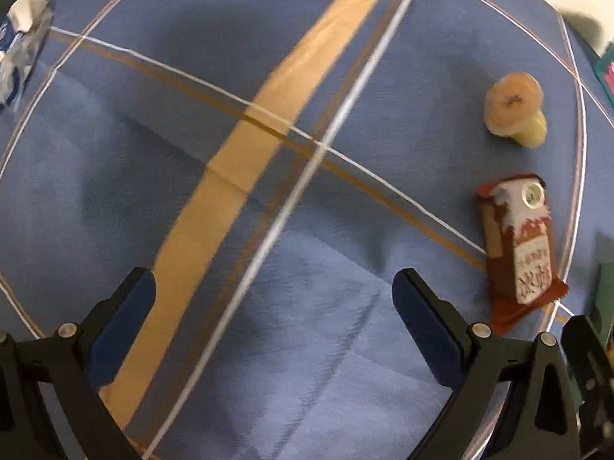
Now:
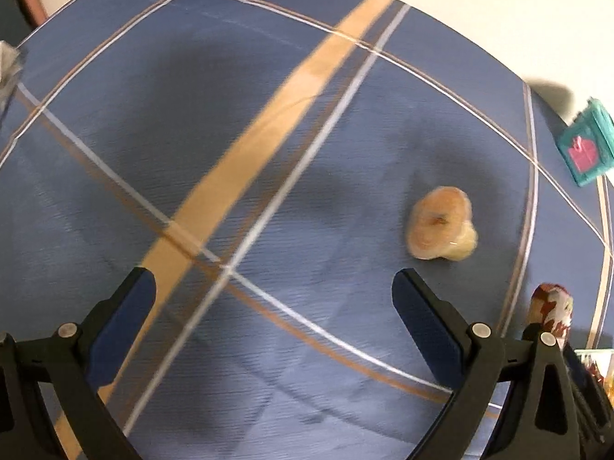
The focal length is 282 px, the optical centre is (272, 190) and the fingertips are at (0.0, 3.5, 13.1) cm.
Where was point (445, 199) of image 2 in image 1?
[517, 83]
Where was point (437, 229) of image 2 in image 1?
[512, 108]
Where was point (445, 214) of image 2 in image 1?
[519, 94]
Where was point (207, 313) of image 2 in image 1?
[305, 193]
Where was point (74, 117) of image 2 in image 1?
[120, 36]
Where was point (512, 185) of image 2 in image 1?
[565, 93]
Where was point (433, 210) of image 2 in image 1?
[506, 92]
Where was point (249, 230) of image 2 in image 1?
[339, 106]
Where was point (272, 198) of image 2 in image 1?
[356, 78]
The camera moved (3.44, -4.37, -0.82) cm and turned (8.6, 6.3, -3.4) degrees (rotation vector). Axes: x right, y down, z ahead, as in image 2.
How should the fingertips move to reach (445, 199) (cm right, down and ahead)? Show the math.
Match in image 1: (517, 83)
Lens distortion: too large to triangulate
Estimated depth ≈ 14.5 cm
Right of the camera ≈ 10.4 cm
Down from the camera ≈ 0.6 cm
From the fingertips = (right, down, depth) - fingertips = (10.4, 0.6, 14.5) - (0.0, 3.5, 13.1) = (10.4, -2.9, 1.4) cm
Between the fingers? no
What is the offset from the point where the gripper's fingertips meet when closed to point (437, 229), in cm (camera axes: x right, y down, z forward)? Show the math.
Match in image 1: (512, 108)
Lens distortion: too large to triangulate
Estimated depth ≈ 14.1 cm
Right of the camera ≈ 9.5 cm
Down from the camera ≈ 2.3 cm
From the fingertips = (right, down, depth) - fingertips = (9.5, 2.3, 14.1) - (0.0, 3.5, 13.1) = (9.5, -1.2, 1.0) cm
Between the fingers? no
